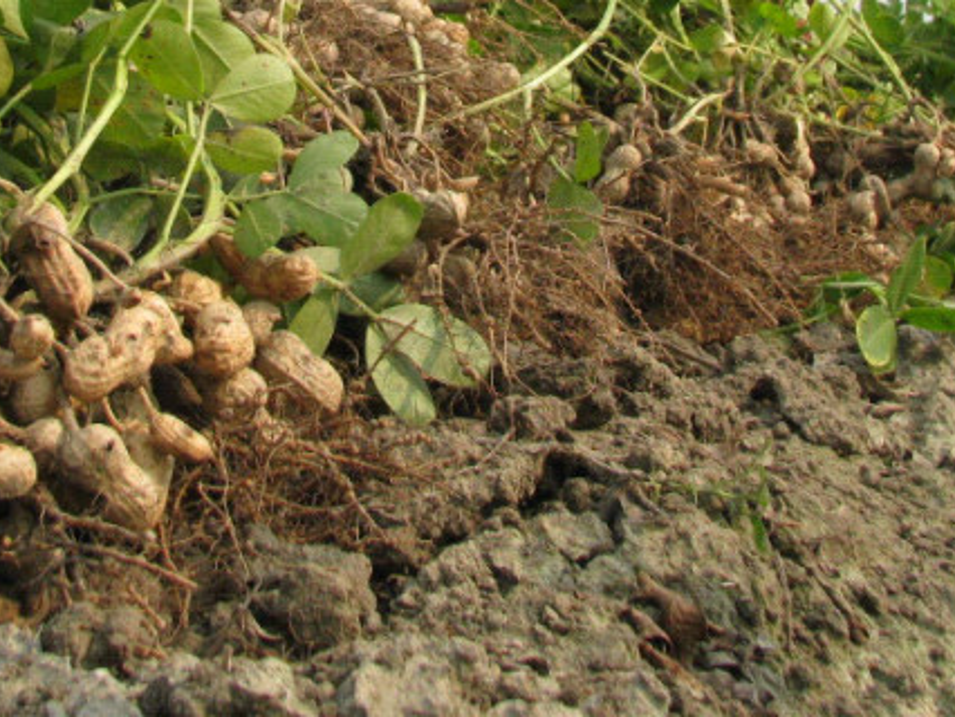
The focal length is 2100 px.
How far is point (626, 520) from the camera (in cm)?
58.8
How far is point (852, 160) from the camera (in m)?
0.927
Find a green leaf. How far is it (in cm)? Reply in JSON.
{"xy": [436, 343], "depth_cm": 64.7}
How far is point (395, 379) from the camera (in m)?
0.637
